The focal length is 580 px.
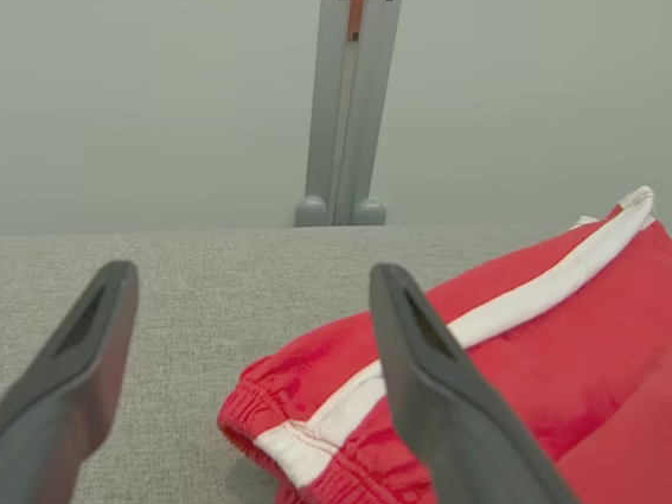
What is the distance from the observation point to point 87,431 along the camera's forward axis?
0.074 metres

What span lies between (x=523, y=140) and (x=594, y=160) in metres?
0.101

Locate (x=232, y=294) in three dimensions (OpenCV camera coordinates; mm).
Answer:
(-54, 22, 302)

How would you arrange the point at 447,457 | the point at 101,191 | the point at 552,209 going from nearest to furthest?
1. the point at 447,457
2. the point at 101,191
3. the point at 552,209

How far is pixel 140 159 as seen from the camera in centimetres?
63.2

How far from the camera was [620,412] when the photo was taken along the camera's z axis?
207 millimetres

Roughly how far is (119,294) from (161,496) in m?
0.132

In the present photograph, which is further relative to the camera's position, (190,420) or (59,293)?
(59,293)

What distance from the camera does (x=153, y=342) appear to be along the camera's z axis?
0.260 meters

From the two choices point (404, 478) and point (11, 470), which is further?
point (404, 478)

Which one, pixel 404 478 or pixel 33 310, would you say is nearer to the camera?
pixel 404 478

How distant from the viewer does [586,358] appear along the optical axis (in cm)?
24.5

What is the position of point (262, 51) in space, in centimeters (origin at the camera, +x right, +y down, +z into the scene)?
(-7.7, -21.1, 60.4)

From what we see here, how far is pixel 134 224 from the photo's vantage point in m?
0.671

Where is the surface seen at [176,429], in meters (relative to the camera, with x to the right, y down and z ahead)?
(-0.061, 0.069, 0.218)

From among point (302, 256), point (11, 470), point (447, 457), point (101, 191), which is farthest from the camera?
point (101, 191)

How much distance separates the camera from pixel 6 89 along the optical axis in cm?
55.6

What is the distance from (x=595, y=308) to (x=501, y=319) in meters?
0.059

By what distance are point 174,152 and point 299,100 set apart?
0.151 meters

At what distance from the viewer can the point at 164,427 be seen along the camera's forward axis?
218 millimetres

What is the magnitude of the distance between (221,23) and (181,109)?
0.099 metres

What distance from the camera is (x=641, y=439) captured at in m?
0.200

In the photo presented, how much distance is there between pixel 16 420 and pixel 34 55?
596 millimetres
